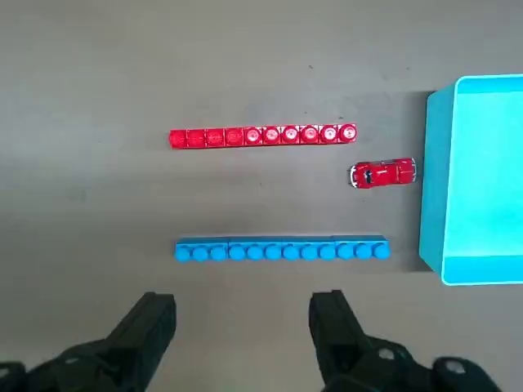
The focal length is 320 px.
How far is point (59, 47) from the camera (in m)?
0.542
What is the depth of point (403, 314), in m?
0.617
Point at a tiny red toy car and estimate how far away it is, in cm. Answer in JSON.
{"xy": [365, 175], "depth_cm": 53.9}
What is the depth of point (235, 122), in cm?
55.8
